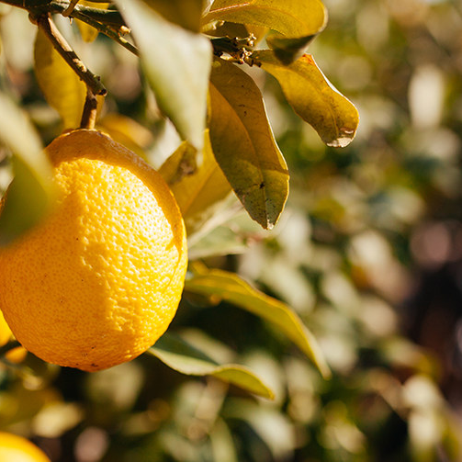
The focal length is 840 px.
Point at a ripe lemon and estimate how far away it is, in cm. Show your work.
Position in the image: (95, 260)
Edge pixels: (69, 366), (123, 147)
Span in pixels = sqrt((123 - 69)**2 + (366 - 147)**2) = 226 px
Physical span ~ 7.6 cm
Depth = focal length * physical span / span in pixels = 840 * 7.6 / 226 = 28.2 cm
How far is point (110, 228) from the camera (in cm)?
27.7
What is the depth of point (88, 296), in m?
0.28
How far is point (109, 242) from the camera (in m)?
0.28
